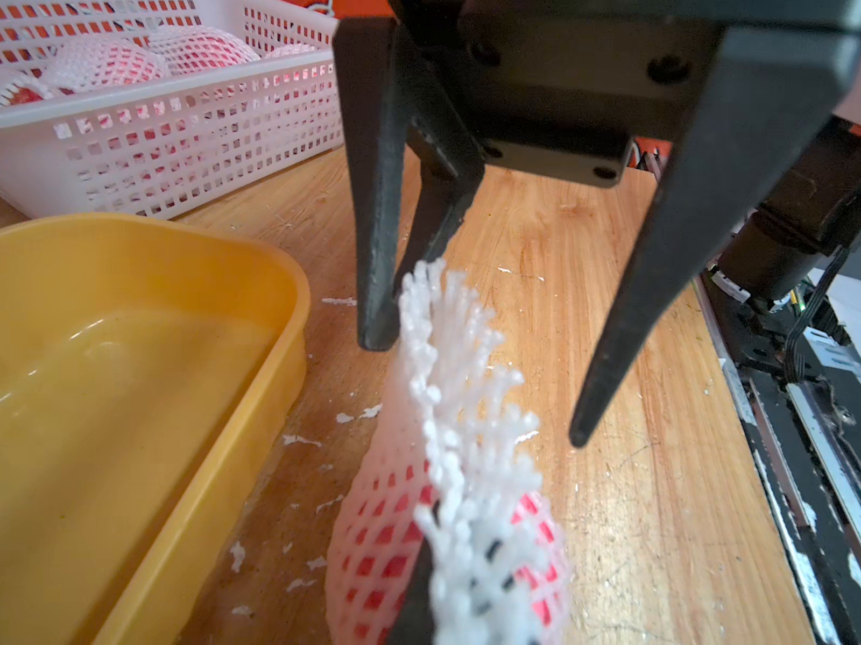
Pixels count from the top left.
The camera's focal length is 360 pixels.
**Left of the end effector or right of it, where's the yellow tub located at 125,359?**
Left, no doubt.

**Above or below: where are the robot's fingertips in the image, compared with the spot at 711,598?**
The robot's fingertips appear above the spot at 711,598 in the image.

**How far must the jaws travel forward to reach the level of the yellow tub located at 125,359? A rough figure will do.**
Roughly 11 cm ahead of the tips.

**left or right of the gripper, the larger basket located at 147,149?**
Left, no doubt.

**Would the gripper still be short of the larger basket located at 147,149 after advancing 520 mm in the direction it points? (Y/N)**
N

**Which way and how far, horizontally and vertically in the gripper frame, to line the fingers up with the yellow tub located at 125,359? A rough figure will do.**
The in-plane displacement from the gripper axis to the yellow tub located at 125,359 amounts to 19 cm to the left and 3 cm down.

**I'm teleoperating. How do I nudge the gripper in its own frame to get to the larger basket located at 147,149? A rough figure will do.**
Move the gripper 22 cm to the left, 7 cm up and 21 cm forward.

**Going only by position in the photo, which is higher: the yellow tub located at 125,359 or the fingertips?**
In the photo, the yellow tub located at 125,359 appears higher than the fingertips.

